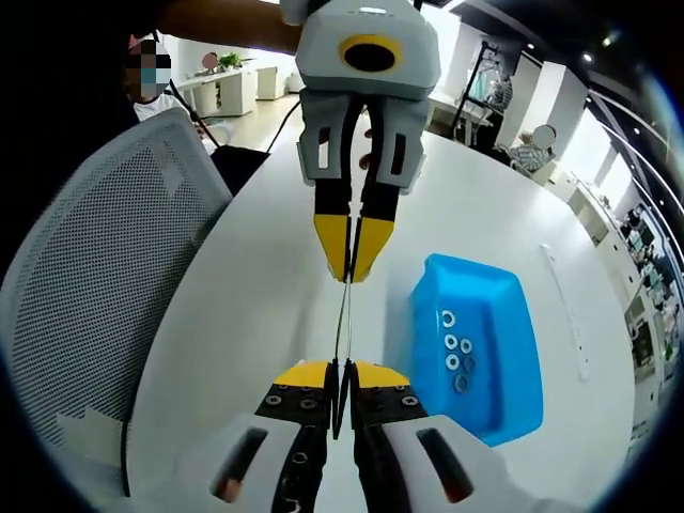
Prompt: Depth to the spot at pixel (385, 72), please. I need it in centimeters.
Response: Around 8.3 cm.

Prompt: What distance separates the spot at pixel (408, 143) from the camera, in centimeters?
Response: Looks like 12.0 cm.

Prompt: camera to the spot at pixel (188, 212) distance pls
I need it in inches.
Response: Around 8.9 in.

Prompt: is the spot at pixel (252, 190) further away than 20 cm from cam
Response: Yes

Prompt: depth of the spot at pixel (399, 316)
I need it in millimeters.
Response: Looks like 208 mm.

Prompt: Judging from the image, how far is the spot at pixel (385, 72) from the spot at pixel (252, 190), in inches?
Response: roughly 10.2 in

